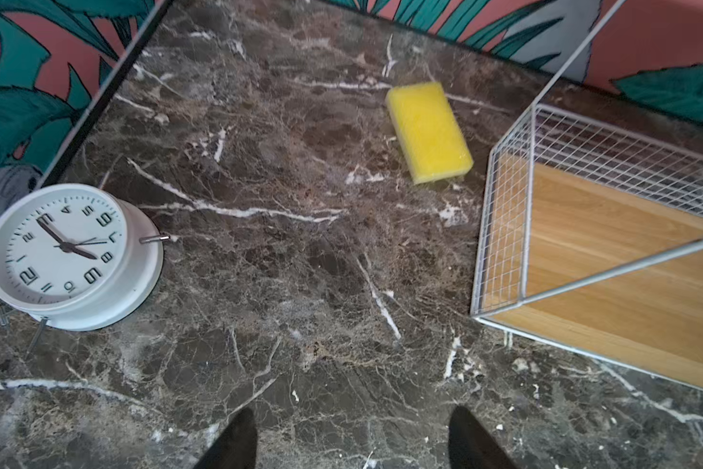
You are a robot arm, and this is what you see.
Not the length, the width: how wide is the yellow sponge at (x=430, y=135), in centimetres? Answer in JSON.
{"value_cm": 7.2}
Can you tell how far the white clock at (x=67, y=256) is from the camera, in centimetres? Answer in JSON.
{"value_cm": 26.1}
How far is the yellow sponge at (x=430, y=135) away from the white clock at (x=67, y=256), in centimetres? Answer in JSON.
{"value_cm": 36.0}
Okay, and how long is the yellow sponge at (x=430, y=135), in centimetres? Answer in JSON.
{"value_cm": 11.8}
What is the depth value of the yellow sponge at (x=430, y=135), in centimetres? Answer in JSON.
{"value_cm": 37.1}
